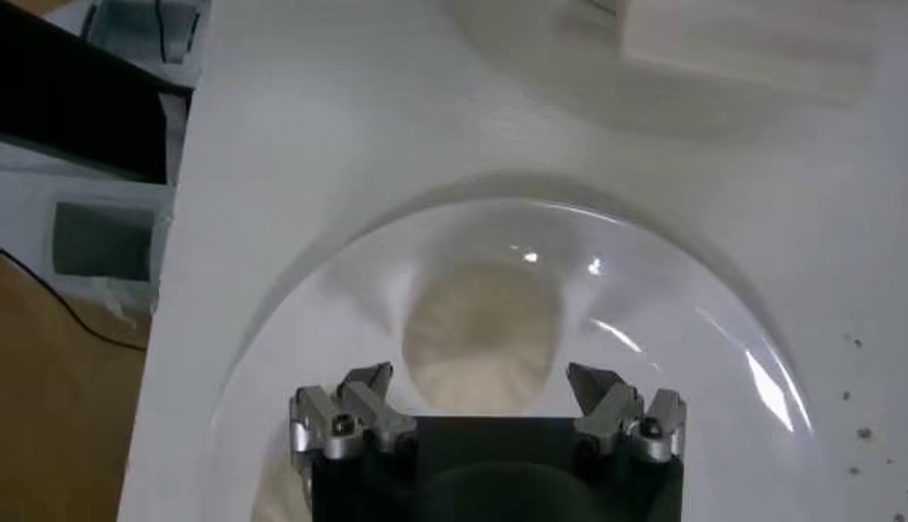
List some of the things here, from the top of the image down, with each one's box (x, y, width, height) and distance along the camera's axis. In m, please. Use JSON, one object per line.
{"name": "white plate", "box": [201, 199, 637, 323], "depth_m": 0.256}
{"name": "round beige dumpling", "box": [403, 264, 153, 150], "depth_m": 0.259}

